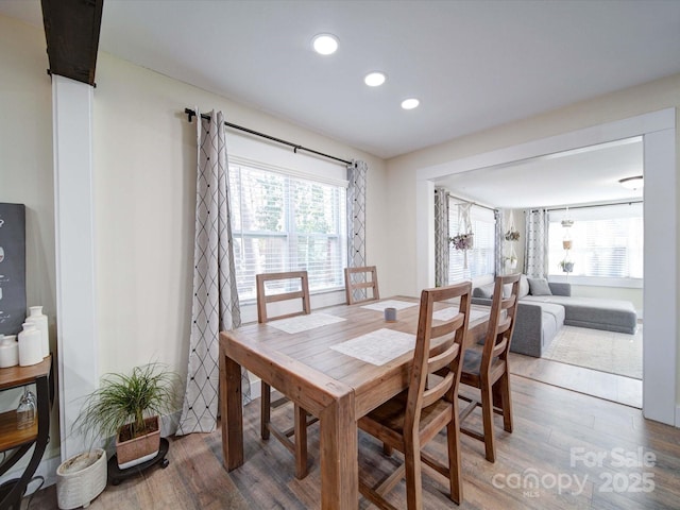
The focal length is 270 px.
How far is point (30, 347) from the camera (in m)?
1.306
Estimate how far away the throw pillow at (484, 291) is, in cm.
400.6
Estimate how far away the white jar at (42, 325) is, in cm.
139.2
